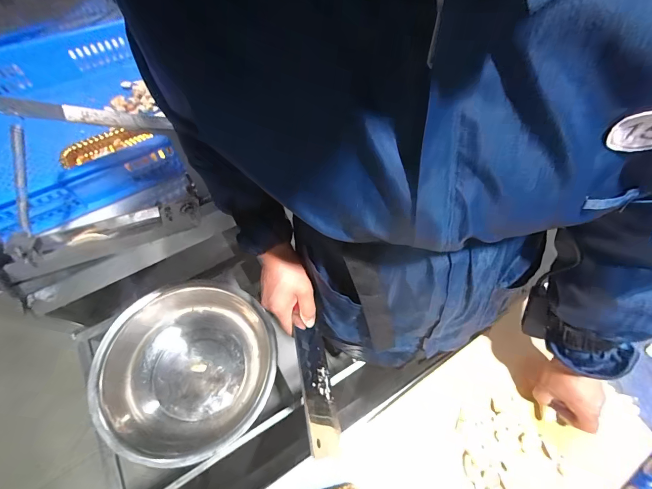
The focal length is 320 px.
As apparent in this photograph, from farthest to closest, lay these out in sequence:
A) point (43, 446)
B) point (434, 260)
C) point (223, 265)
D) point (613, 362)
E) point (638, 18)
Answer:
point (43, 446)
point (223, 265)
point (613, 362)
point (434, 260)
point (638, 18)

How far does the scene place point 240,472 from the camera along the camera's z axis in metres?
0.977

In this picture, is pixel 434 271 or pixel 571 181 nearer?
pixel 571 181

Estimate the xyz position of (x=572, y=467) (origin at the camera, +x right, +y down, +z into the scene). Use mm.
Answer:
(369, 334, 475)

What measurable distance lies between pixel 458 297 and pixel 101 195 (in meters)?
0.621

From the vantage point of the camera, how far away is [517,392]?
0.524m

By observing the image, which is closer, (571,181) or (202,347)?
(571,181)

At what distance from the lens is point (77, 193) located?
54.9 centimetres

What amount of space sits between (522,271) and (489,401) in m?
0.259

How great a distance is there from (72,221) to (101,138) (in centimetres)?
18.5

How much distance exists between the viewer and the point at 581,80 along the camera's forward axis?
0.157m

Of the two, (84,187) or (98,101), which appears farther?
(98,101)

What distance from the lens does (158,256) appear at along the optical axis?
2.217 feet

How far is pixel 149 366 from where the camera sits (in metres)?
0.714

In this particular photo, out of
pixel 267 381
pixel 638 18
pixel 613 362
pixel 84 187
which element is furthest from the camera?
pixel 267 381

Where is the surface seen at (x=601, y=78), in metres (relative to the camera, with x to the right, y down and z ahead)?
(0.135, -0.081, 0.155)

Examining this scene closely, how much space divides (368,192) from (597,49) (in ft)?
0.436

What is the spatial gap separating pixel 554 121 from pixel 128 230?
2.119ft

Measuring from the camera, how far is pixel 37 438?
99.1cm

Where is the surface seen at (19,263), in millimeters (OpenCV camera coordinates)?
(-482, 29, 497)

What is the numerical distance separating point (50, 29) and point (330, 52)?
800 millimetres

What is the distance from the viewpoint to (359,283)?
36.0 cm

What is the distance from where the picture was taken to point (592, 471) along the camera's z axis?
18.79 inches
